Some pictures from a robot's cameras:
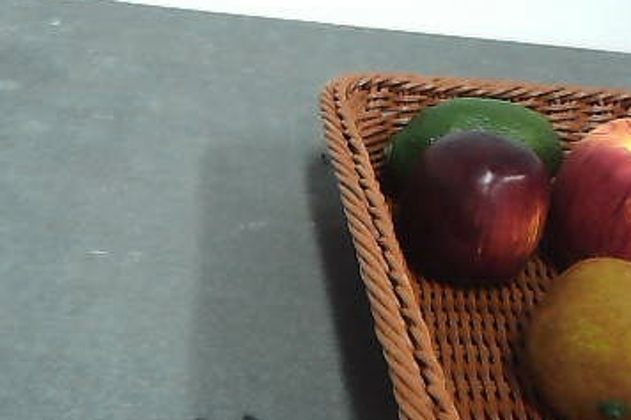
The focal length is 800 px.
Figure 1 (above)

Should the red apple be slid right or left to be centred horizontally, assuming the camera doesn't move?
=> left
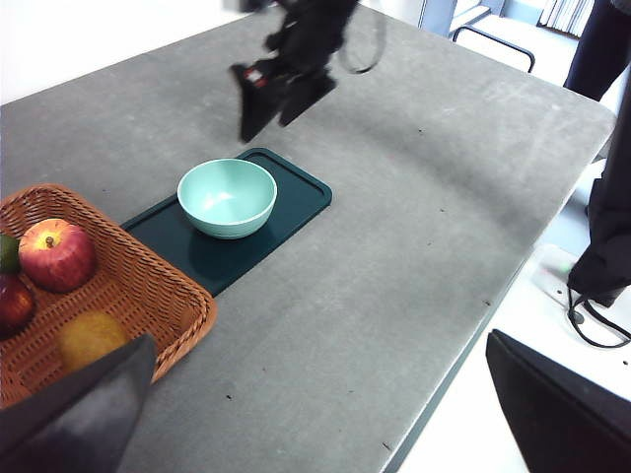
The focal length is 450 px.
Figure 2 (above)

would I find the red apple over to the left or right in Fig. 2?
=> left
